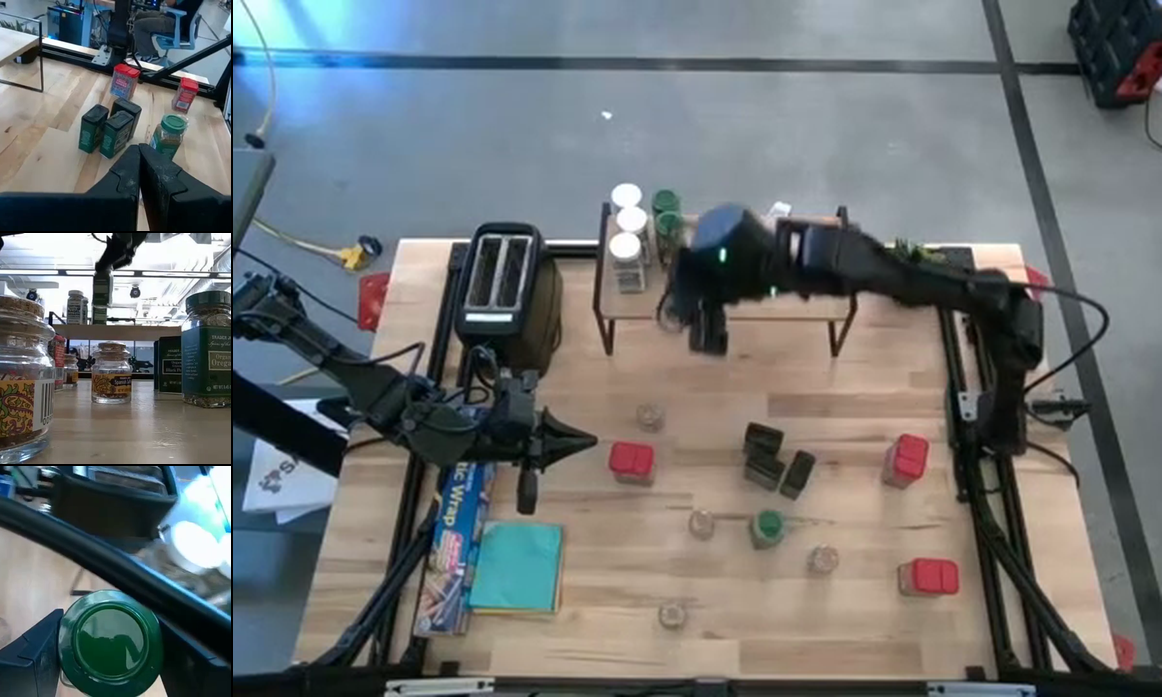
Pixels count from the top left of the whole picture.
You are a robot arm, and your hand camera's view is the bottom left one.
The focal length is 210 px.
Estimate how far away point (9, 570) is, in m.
0.396
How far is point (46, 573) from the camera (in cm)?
41.4
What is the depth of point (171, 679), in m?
0.080
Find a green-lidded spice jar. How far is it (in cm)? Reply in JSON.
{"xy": [110, 642], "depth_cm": 8.1}
